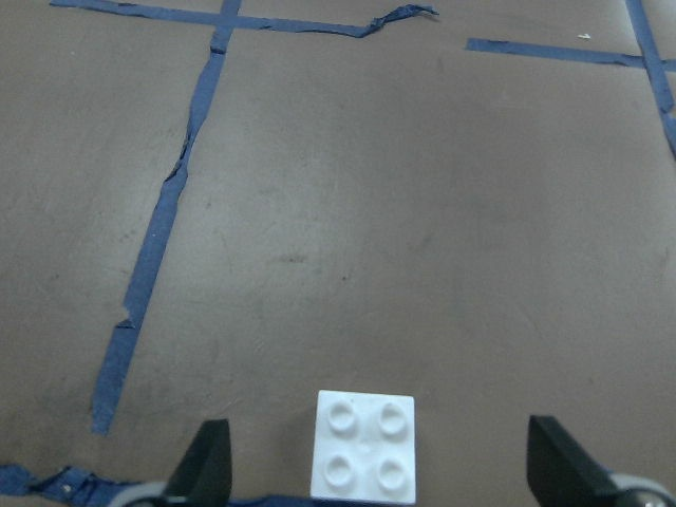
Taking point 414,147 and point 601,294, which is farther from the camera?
point 414,147

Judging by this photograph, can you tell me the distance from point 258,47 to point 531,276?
0.186 m

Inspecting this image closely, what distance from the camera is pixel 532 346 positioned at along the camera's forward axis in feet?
0.636

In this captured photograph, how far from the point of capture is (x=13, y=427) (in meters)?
0.173

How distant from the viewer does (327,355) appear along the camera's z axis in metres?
0.189

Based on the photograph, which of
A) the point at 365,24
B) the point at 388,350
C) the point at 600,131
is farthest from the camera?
the point at 365,24

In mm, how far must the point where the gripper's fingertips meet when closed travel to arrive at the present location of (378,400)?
9

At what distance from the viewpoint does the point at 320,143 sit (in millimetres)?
239

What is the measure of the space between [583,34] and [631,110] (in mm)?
60

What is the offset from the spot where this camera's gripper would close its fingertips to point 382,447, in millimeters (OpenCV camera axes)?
(2, 4, -5)

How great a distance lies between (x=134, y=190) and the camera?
222 millimetres

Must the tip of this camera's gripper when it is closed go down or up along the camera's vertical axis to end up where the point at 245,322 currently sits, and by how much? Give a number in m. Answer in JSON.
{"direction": "up", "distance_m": 0.030}

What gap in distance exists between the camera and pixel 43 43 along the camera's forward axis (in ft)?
0.869

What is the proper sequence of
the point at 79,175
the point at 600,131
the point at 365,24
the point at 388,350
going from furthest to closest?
the point at 365,24
the point at 600,131
the point at 79,175
the point at 388,350

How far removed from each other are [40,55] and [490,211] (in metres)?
0.247

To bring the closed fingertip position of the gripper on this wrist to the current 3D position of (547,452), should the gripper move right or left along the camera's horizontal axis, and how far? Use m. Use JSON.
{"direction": "right", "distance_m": 0.044}

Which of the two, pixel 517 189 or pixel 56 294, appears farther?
pixel 517 189

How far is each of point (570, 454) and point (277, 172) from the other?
0.164 metres

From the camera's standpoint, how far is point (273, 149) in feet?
0.773

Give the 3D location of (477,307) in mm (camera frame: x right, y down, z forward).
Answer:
(56, 22, 201)

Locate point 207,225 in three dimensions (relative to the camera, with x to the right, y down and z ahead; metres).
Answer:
(-0.058, -0.012, 0.215)

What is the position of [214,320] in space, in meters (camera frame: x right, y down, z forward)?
(-0.049, 0.026, 0.194)

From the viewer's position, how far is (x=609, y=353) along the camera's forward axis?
0.636ft

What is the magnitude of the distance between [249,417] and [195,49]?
19.8 cm

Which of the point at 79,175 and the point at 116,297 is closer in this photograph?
the point at 116,297

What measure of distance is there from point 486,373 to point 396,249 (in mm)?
62

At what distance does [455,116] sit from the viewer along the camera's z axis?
0.250 m
